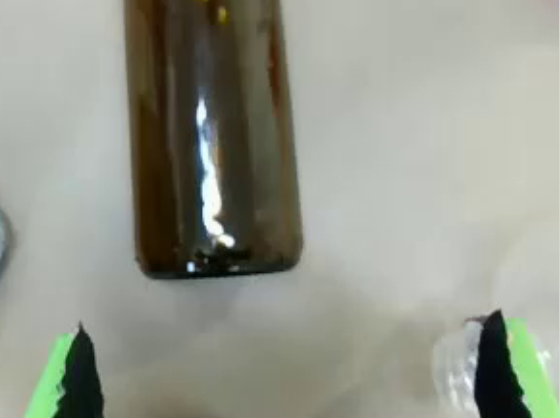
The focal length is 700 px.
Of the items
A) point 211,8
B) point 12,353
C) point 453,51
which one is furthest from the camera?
point 453,51

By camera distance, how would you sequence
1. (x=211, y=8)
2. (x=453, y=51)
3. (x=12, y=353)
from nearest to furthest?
1. (x=211, y=8)
2. (x=12, y=353)
3. (x=453, y=51)

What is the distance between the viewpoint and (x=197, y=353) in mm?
246

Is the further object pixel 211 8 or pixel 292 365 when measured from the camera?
pixel 292 365

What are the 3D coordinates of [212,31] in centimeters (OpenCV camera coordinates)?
(-1.9, -5.3, 20.4)

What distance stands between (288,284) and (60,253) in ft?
0.27

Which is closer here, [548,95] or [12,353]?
[12,353]

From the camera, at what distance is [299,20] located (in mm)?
259

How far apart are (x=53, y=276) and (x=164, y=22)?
9.9 cm

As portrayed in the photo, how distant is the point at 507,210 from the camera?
26.9cm

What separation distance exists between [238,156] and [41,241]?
0.08 m

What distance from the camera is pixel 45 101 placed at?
0.24 meters

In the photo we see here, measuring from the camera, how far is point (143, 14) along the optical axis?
205 mm

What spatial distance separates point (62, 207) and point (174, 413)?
84 millimetres

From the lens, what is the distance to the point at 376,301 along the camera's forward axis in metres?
0.26

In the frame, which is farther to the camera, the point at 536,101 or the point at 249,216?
the point at 536,101

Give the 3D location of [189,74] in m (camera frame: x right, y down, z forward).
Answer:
(-0.026, -0.039, 0.202)

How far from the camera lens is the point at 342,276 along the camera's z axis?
0.841 feet

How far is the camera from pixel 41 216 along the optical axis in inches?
9.36

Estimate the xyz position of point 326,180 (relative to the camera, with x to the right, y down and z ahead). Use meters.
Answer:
(0.018, -0.010, 0.257)

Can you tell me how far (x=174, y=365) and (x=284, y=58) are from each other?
11.3 centimetres

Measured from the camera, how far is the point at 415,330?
0.26m

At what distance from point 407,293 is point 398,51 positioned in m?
0.09
